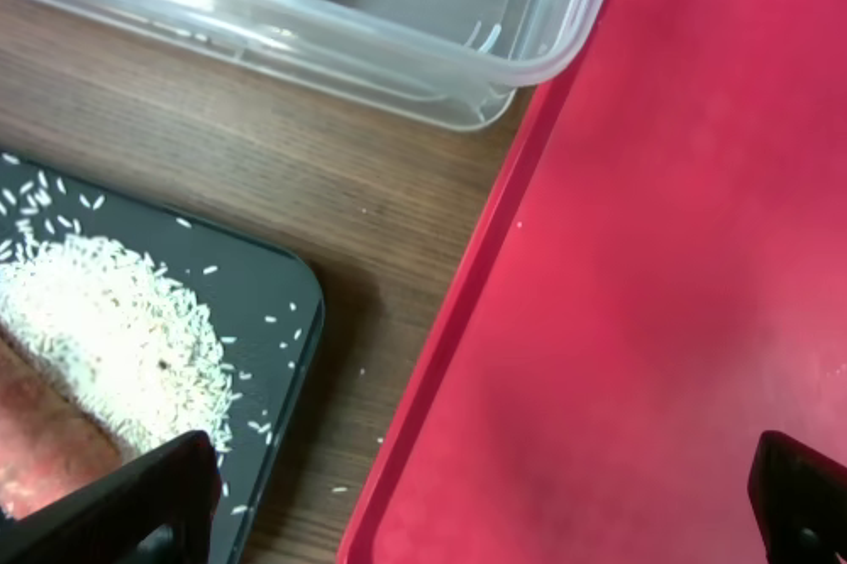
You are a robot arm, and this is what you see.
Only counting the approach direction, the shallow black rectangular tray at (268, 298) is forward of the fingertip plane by 0.139 m.
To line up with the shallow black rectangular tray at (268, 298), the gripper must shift left.
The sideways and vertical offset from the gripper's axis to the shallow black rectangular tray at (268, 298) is 0.096 m left and 0.047 m down.
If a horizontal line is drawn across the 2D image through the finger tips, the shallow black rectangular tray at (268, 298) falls above it.
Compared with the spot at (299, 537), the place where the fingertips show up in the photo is higher.
